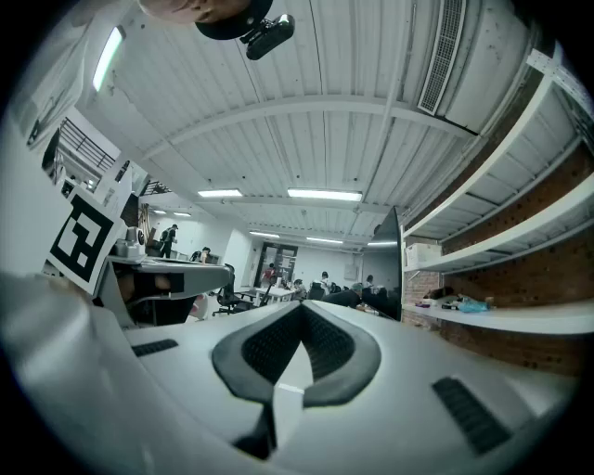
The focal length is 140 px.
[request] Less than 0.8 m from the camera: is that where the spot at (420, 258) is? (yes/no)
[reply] No
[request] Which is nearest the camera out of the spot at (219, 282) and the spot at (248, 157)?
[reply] The spot at (219, 282)
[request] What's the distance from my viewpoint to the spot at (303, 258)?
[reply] Around 4.76 m
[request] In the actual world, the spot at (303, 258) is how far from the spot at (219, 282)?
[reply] Around 4.70 m
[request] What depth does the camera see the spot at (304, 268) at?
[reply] Around 4.67 m
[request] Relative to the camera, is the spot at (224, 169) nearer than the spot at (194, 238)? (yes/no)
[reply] Yes
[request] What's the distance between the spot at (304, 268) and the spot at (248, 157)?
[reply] Around 3.70 m
